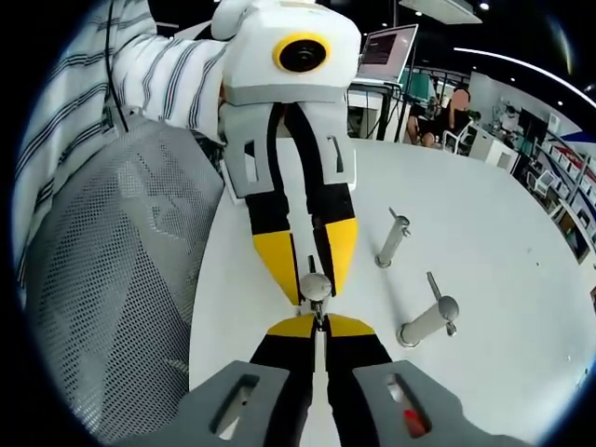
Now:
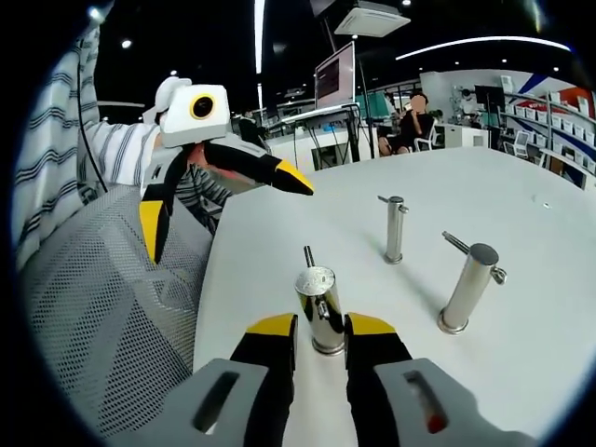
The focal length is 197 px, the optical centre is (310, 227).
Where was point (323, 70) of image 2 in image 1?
[377, 38]
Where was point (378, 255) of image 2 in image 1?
[371, 254]
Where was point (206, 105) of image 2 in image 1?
moved
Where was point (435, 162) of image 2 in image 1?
[455, 172]
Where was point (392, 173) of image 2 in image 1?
[411, 168]
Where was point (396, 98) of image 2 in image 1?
[440, 83]
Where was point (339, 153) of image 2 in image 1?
[366, 117]
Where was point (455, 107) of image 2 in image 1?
[495, 117]
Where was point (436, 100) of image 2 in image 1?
[479, 102]
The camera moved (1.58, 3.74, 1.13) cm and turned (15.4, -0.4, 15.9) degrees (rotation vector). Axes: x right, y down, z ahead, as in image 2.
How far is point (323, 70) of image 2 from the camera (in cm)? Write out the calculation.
Same point in image 1: (377, 38)
Lens distortion: too large to triangulate
Estimated depth: about 64.4 cm
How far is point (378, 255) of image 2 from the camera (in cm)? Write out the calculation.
Same point in image 1: (371, 254)
Lens distortion: small
Corrected for the turn = (371, 254) rotated by (-15.4, 0.4, -15.9) degrees = (390, 291)
Disparity in y = 291 - 255 = 36 px
Pixels from centre = 291 - 227 = 64 px
Depth = (focal length * move down - pixels from centre * move ahead) / disparity = (197 * 3.74 - 64 * 1.13) / 36 = (736.78 - 72.32) / 36 = 664.46 / 36 = 18.5 cm
